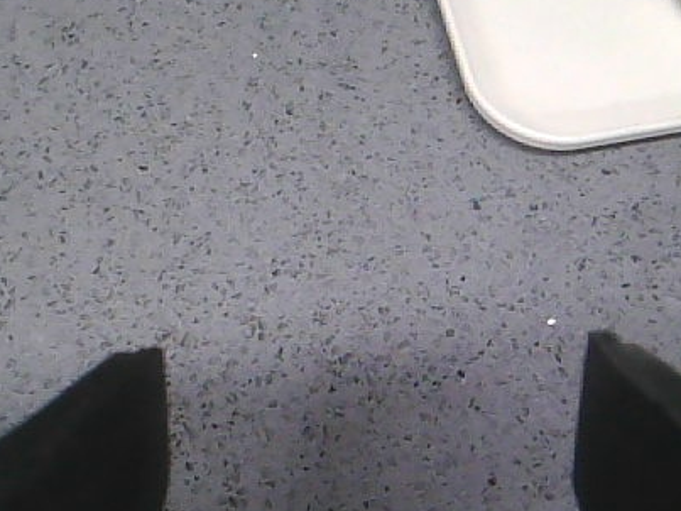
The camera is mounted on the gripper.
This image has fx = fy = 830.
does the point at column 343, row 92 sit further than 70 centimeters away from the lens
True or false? false
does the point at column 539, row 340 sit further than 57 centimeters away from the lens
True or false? false
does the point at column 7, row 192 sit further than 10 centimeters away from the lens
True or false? true
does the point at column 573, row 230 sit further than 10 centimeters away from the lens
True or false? true
